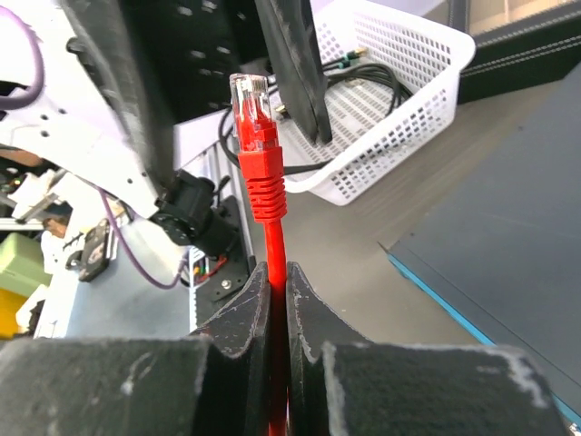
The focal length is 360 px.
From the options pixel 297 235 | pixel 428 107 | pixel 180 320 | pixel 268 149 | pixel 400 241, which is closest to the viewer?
pixel 268 149

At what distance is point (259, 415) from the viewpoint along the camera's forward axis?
0.212ft

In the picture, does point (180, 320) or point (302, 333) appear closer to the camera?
point (302, 333)

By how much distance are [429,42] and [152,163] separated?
1.468ft

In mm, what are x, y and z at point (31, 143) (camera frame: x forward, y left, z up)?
(384, 283, 84)

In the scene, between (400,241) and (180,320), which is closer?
(400,241)

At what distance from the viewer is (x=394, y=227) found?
0.43m

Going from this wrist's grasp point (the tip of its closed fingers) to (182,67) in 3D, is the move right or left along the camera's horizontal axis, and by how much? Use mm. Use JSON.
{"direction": "left", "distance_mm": 45}

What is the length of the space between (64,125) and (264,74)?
0.33 meters

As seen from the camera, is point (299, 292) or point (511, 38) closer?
point (299, 292)

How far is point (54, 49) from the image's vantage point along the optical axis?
29.2 cm

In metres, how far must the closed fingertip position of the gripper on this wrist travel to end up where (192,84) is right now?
0.09

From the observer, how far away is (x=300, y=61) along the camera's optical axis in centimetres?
11.0

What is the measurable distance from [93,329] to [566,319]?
0.74m

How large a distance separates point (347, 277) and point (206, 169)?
1.490 ft

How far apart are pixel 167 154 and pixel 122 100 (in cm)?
2.1

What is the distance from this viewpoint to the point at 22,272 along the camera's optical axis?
250.5 centimetres

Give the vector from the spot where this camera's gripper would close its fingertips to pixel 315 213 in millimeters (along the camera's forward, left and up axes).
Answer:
(370, -40, 32)

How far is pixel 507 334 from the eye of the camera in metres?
0.27

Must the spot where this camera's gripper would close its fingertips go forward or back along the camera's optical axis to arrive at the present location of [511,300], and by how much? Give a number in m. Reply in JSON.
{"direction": "forward", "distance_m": 0.135}

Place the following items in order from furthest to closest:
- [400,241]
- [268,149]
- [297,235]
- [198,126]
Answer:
1. [198,126]
2. [297,235]
3. [400,241]
4. [268,149]

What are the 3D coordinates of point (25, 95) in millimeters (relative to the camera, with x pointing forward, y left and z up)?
(377, 284, 134)

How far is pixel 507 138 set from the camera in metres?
0.36

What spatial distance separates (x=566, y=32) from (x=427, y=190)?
21.1cm

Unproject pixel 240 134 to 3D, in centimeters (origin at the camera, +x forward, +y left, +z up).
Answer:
(10.4, 1.5, 2.5)

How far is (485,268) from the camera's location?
0.31m

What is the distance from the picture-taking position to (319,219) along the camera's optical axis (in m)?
0.51
